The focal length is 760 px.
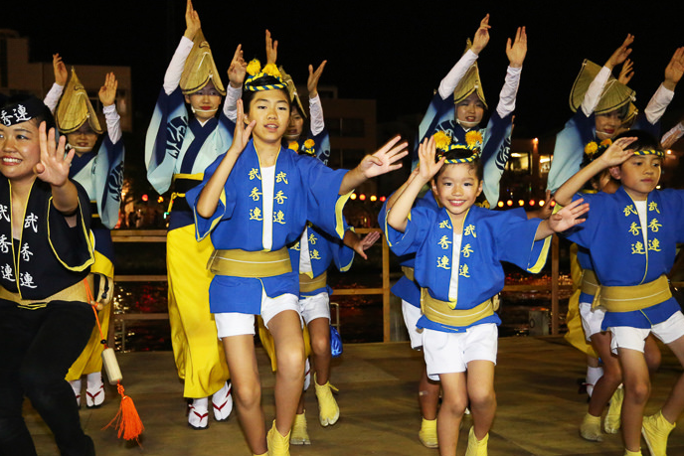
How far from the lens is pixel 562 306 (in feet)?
52.7

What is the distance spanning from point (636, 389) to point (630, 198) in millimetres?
993

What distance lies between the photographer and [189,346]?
4.84 metres

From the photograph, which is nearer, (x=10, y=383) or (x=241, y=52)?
(x=10, y=383)

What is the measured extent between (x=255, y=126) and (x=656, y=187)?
2342mm

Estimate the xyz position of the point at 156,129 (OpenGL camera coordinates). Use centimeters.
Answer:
(-121, 64, -495)

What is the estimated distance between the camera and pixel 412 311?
4692 millimetres

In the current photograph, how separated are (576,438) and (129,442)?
266cm

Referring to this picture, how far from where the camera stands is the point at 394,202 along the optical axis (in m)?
3.62

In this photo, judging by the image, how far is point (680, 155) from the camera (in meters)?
40.7

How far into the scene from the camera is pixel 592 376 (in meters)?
5.14

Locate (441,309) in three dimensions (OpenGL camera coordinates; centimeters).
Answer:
(49, -40, -371)

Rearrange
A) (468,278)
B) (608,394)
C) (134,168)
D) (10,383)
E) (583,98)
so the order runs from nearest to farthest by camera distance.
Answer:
(10,383) → (468,278) → (608,394) → (583,98) → (134,168)

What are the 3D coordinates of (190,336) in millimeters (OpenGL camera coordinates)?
(-984, -703, -4869)

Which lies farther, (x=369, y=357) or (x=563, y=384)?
(x=369, y=357)

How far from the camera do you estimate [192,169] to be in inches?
194

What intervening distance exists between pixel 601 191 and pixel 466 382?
164 cm

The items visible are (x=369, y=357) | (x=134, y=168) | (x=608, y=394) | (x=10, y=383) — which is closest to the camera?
(x=10, y=383)

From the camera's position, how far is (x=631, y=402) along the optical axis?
3.74 metres

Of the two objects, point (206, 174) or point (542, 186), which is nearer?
point (206, 174)

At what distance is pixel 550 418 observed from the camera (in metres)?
4.95

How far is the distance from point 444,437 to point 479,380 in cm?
32

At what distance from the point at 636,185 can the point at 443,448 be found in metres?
1.68
